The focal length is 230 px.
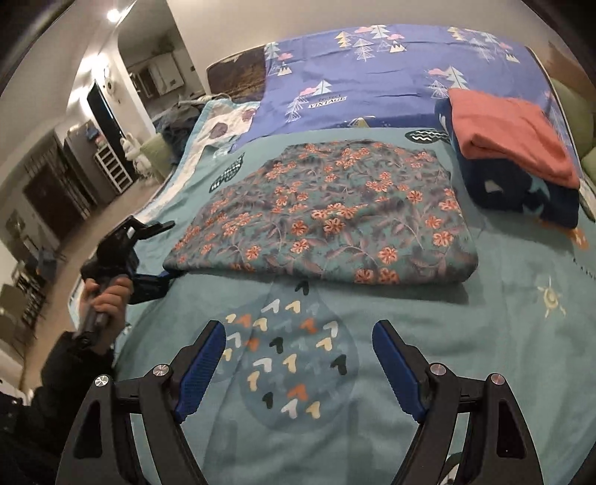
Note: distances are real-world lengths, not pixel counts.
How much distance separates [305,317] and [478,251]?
188mm

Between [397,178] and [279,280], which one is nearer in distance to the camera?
[279,280]

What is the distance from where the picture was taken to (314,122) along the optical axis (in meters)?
0.698

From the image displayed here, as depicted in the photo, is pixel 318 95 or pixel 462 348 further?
pixel 318 95

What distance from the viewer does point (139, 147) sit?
6.815ft

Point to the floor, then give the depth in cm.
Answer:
(142, 198), 230.4 cm

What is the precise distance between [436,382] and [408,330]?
0.318 ft

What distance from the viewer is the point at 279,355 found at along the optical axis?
6.74 inches

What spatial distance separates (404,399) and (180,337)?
0.219m

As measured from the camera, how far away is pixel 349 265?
8.18 inches

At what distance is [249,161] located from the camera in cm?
59.1

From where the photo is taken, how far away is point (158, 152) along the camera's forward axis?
3.057 feet

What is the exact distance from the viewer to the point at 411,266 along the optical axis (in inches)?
7.31

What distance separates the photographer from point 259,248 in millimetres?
252

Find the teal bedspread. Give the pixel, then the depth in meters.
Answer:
(466, 354), 0.128 meters

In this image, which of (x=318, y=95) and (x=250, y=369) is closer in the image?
(x=250, y=369)

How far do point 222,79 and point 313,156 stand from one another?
1194mm

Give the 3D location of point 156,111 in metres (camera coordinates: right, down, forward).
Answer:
(-2.020, -2.119, 2.256)

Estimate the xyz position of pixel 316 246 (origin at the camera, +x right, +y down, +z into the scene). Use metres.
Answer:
(0.017, -0.016, 0.231)
